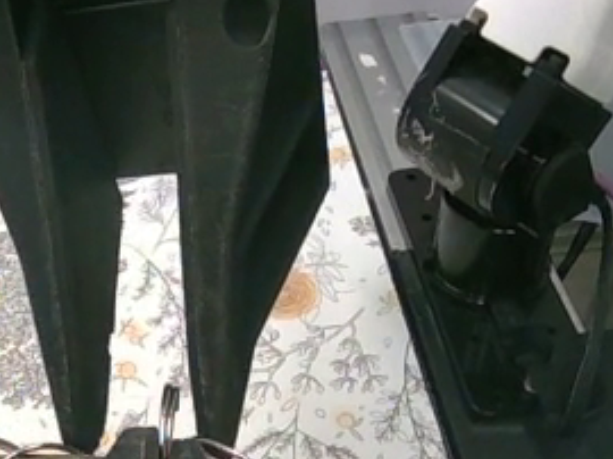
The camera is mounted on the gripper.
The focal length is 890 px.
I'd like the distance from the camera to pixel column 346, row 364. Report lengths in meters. Pixel column 346, row 364 sits about 0.488 m away.
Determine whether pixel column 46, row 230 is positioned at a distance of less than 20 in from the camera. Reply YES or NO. YES.
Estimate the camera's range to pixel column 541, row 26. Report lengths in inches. Pixel column 541, row 26 sits about 16.7 in away.
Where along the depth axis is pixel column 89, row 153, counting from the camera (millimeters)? It's 185 mm away.
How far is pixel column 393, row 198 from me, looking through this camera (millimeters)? About 581 mm from the camera.
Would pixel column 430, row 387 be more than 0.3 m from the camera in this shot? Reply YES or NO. YES.
